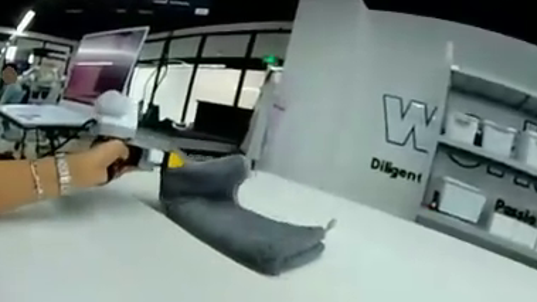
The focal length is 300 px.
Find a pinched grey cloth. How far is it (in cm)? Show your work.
Pixel: (199, 192)
Opposite edges: (180, 167), (307, 263)
Span in the image = sqrt((307 - 180)^2 + (263 - 167)^2) = 159 px
Actual span ≈ 27.0 cm
Distance = focal length * actual span / span in the image = 300 * 27.0 / 159 = 50.9 cm
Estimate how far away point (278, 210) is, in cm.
75.2
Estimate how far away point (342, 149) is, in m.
2.85
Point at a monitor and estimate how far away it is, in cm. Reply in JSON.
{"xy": [105, 58], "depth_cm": 69.0}
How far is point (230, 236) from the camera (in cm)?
42.9
